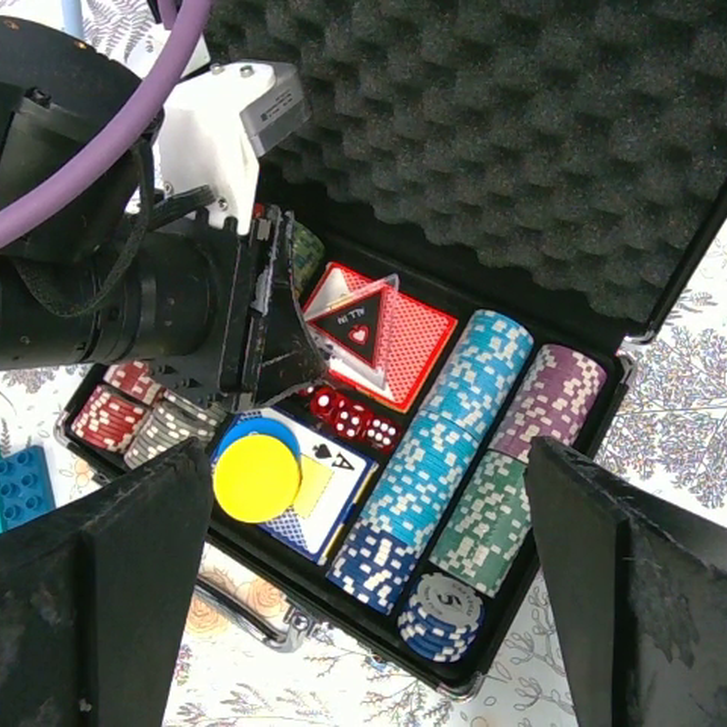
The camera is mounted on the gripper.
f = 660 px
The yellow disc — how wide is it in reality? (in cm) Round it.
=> The yellow disc: about 5 centimeters.
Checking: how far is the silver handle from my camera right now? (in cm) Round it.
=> Somewhere near 38 centimeters.
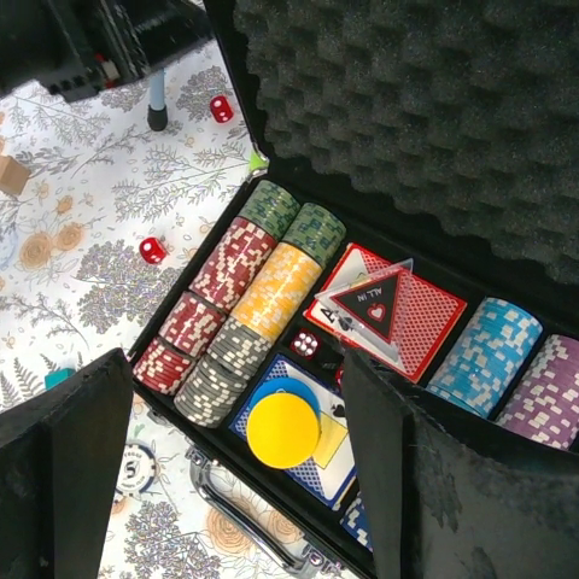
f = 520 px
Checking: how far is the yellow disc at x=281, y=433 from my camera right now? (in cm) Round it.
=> Somewhere near 35 centimeters.
